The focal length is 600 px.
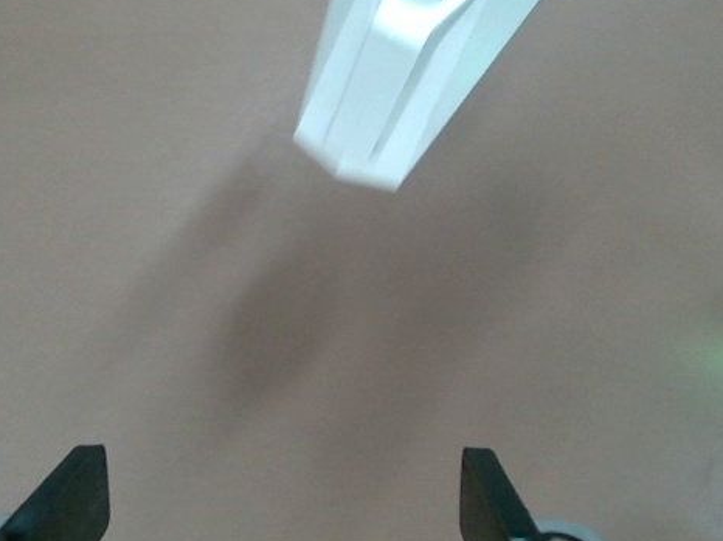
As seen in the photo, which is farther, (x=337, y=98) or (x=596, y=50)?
(x=596, y=50)

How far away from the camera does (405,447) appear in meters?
0.578

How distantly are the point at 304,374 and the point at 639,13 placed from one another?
2.008 feet

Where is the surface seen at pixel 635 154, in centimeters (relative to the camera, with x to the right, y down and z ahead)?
(31.8, -13.6, 71.8)

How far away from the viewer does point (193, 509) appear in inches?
20.26

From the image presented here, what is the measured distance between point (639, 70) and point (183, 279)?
595mm

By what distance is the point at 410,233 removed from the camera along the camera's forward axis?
0.618 m

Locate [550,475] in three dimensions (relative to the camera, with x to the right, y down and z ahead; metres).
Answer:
(0.187, 0.204, 0.615)

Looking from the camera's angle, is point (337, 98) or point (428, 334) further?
point (428, 334)

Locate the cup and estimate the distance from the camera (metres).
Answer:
[418,39], 0.292 metres

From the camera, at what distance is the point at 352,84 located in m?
0.317

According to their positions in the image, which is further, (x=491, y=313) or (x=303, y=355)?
(x=491, y=313)

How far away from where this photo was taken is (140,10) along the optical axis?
1.900ft

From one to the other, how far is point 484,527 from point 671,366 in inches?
24.87

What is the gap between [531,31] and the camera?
2.326 feet

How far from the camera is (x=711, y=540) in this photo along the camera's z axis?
0.656 metres

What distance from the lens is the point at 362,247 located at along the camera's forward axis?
60.1 centimetres

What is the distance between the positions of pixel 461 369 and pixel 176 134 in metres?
0.363
